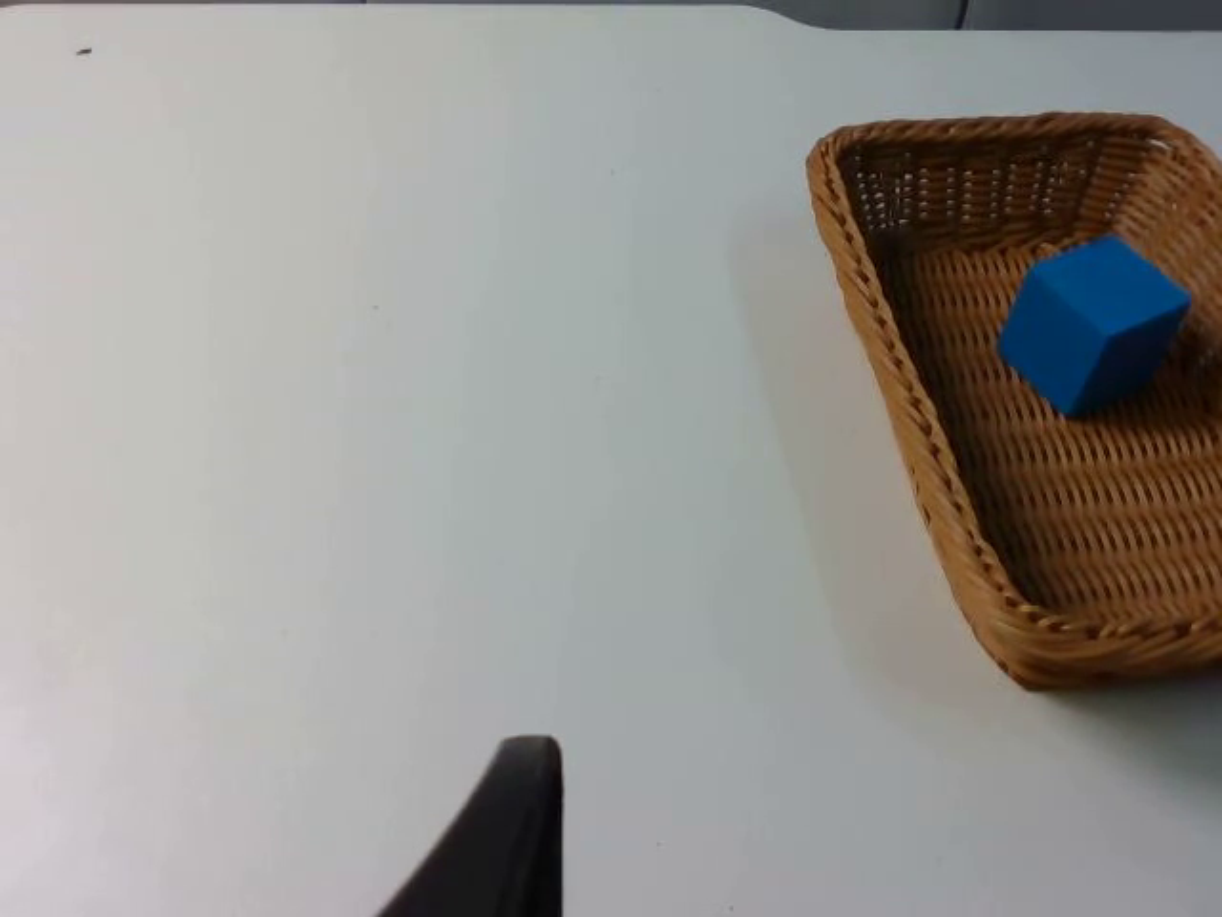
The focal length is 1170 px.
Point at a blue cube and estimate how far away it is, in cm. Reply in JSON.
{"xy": [1093, 321], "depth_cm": 48.8}
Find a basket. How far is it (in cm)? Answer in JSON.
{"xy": [896, 383], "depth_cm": 46.5}
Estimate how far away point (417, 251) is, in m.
0.596
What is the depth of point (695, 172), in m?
0.647
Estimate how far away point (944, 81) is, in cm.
71.3
